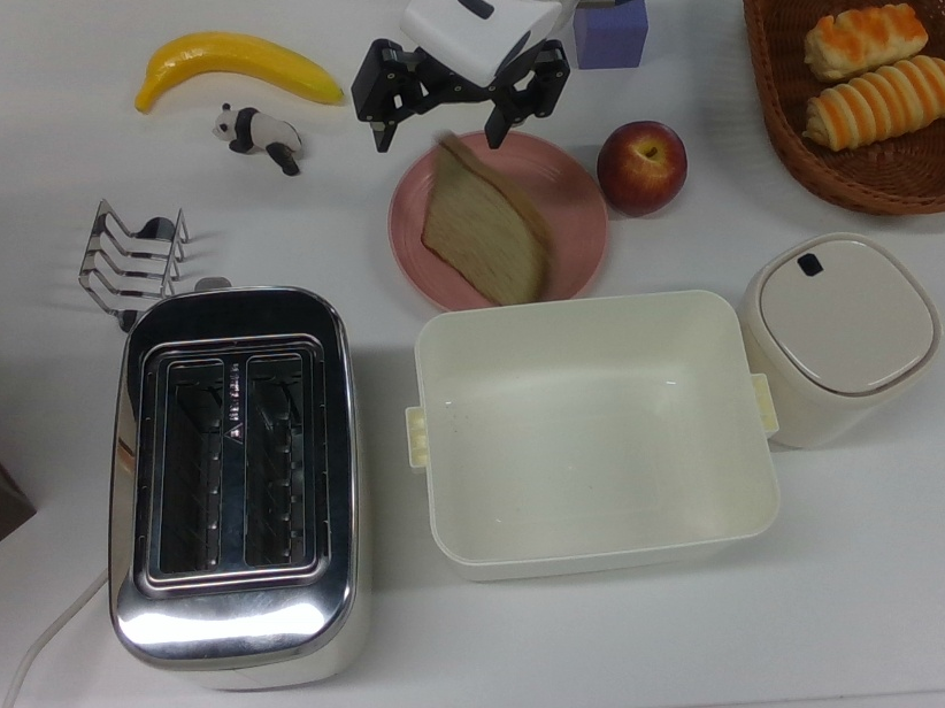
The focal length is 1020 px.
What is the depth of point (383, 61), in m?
0.677
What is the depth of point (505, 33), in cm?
58.4
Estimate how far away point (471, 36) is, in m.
0.579
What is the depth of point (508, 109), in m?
0.744
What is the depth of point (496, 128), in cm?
78.6
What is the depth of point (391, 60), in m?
0.676
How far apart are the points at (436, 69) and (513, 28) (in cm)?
11.3
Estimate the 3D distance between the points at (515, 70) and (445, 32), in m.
0.099
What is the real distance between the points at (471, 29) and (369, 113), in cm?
15.4
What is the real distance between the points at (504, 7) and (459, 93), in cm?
12.5
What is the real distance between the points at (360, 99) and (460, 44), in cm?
15.6
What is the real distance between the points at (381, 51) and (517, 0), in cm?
12.6
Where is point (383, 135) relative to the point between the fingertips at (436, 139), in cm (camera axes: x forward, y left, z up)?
-3.5, 3.7, -0.2
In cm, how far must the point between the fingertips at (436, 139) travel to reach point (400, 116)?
6.5
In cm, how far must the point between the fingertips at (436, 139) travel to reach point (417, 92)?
7.0
